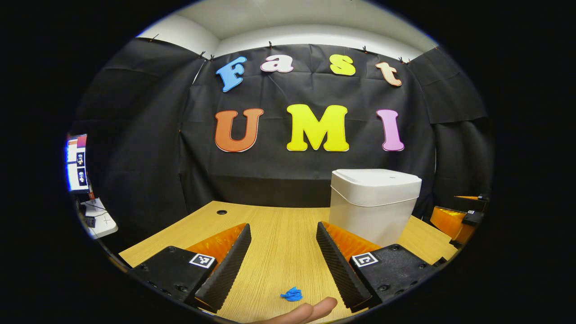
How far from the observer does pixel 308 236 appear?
0.450 meters

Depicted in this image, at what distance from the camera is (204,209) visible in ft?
2.012

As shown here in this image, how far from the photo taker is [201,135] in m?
0.743

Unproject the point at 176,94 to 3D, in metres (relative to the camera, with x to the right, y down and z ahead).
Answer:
(-0.749, -0.552, 0.654)

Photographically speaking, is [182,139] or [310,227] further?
[182,139]

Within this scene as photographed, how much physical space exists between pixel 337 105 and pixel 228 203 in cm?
88.7

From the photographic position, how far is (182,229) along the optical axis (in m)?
0.399

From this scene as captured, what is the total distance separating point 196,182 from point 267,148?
493mm

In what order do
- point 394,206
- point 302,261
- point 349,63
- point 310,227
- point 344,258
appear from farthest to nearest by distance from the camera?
point 349,63 > point 310,227 > point 302,261 > point 394,206 > point 344,258

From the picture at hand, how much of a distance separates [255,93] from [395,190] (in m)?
0.870

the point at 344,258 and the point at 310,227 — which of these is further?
the point at 310,227

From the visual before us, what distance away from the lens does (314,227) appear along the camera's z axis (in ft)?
1.675

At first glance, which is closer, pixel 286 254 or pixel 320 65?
pixel 286 254

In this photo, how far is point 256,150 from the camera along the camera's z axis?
0.745m

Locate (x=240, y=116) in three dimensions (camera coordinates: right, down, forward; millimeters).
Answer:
(-255, -316, 751)

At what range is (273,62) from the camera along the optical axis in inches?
29.42

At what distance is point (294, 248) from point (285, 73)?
1.052 m

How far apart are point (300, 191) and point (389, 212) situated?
51.0 centimetres

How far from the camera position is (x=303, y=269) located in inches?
11.12

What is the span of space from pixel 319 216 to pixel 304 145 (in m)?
0.413

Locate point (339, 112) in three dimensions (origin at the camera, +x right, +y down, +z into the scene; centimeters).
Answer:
(31.4, -35.0, 73.9)

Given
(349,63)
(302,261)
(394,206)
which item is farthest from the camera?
(349,63)

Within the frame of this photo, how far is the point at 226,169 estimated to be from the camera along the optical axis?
73.2 cm
